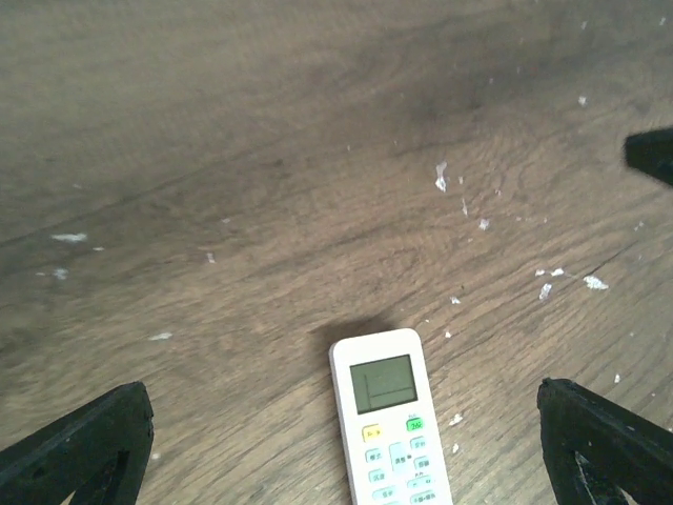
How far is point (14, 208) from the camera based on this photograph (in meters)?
0.211

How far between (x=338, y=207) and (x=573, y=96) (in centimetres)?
25.1

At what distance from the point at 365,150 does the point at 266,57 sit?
92 millimetres

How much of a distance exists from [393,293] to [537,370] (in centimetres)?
11.8

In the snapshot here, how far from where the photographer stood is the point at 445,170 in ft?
0.980

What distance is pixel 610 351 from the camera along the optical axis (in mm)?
305

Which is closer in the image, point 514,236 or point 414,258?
point 414,258

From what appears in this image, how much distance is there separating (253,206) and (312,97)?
0.090 m

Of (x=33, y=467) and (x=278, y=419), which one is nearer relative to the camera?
(x=33, y=467)

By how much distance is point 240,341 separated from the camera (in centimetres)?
23.0

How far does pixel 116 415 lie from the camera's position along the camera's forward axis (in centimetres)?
8.1

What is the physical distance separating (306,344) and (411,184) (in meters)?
0.131

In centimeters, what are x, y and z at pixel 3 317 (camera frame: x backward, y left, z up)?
(-19.9, 16.5, -3.0)

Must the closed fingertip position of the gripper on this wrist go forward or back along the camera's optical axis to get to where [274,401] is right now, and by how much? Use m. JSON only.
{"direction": "forward", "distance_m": 0.132}

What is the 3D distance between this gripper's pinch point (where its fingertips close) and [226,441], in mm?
149

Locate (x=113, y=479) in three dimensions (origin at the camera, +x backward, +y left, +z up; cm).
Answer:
(-8.2, 4.6, -4.5)

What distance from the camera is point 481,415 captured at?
0.861ft

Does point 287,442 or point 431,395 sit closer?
point 287,442

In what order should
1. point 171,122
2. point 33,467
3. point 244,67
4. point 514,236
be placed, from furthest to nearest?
1. point 514,236
2. point 244,67
3. point 171,122
4. point 33,467

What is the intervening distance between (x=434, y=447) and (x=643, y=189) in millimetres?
298

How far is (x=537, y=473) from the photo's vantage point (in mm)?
265

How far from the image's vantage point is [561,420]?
8.3 centimetres

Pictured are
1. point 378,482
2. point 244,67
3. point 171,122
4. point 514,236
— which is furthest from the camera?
point 514,236

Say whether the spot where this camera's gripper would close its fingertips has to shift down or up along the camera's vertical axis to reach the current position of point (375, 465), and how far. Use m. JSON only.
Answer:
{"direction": "down", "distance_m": 0.077}

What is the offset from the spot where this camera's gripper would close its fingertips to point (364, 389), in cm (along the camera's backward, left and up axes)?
(-13.4, -1.3, -4.0)

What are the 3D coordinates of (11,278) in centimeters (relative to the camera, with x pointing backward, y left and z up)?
(-20.4, 16.5, -1.1)

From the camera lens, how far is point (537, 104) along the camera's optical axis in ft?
1.125
